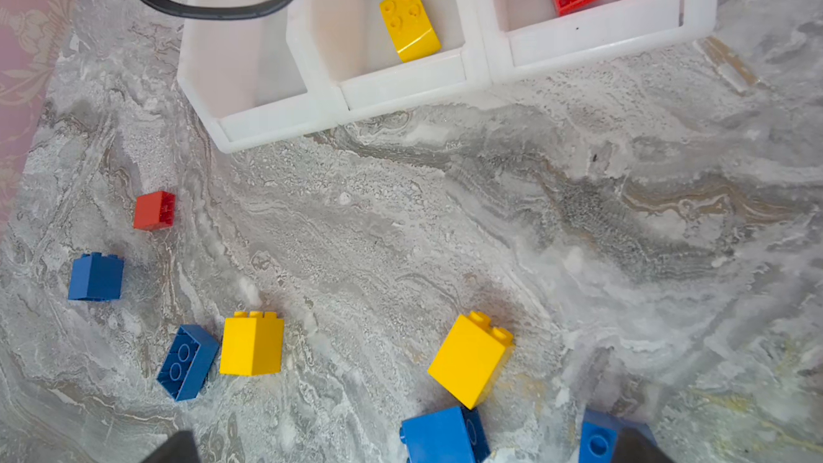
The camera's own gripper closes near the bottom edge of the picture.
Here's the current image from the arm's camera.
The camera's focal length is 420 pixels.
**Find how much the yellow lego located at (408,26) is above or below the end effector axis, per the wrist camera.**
up 6 cm

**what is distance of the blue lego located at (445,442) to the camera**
23 cm

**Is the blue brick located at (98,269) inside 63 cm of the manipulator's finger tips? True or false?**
true

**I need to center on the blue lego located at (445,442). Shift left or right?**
right

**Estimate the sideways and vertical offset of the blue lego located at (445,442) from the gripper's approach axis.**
right 3 cm and down 13 cm

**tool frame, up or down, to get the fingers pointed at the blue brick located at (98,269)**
down

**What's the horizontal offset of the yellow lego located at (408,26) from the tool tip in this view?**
right 1 cm

